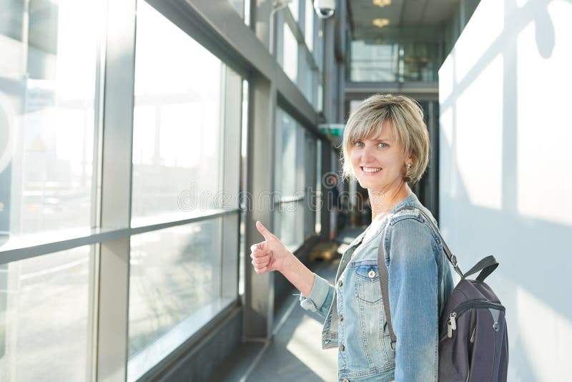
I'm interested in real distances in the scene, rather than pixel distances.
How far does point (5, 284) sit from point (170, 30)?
1.83 meters

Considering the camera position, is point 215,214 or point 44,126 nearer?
point 44,126

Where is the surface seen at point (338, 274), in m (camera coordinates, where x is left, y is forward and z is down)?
(-0.15, 1.40, 0.24)

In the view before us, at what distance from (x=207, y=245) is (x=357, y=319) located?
2643 millimetres

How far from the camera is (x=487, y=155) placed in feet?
9.14

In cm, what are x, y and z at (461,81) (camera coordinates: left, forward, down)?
(-129, 361, -80)

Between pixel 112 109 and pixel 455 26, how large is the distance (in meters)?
3.34

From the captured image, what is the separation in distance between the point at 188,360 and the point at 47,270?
1.45 meters

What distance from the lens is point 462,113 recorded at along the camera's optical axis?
142 inches

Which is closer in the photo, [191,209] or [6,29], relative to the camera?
[6,29]

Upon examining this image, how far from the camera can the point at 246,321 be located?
14.1 ft

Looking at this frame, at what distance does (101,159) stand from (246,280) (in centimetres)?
235

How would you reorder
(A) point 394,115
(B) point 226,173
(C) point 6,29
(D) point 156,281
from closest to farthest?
(A) point 394,115 < (C) point 6,29 < (D) point 156,281 < (B) point 226,173

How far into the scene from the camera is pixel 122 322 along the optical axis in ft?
7.22

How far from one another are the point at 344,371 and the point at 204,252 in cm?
252

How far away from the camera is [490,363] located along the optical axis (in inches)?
41.7

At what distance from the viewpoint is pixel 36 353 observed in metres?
1.76

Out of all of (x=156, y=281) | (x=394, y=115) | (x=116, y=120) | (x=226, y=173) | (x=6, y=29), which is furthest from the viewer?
(x=226, y=173)

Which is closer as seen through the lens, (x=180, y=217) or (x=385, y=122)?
(x=385, y=122)

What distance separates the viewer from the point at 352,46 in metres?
16.9

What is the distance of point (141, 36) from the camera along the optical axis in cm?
253

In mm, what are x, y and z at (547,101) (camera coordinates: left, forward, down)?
(-976, 1844, -335)

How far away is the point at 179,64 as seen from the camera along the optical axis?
3035 mm
